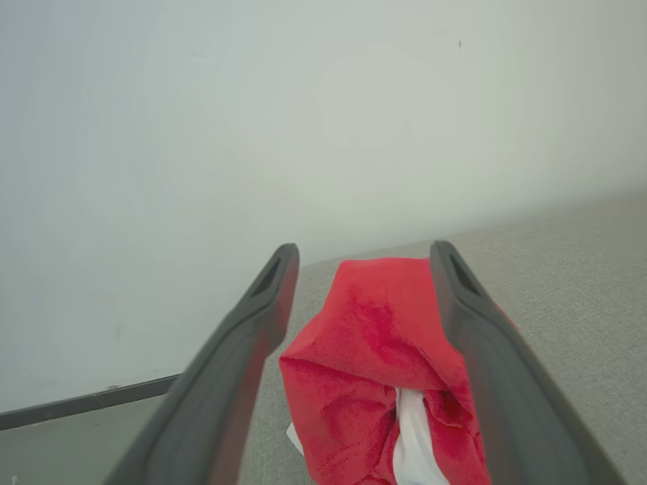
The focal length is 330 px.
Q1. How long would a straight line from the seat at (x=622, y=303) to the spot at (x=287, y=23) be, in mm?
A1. 481 mm

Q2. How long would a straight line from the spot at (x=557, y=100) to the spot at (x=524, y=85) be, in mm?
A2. 63 mm

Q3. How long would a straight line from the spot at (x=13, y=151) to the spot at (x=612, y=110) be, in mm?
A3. 834 mm

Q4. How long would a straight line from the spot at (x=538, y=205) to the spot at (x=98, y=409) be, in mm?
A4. 934 mm

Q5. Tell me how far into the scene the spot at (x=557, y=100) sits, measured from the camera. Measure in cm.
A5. 45.3 cm

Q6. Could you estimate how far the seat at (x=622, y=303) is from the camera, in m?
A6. 0.328 m

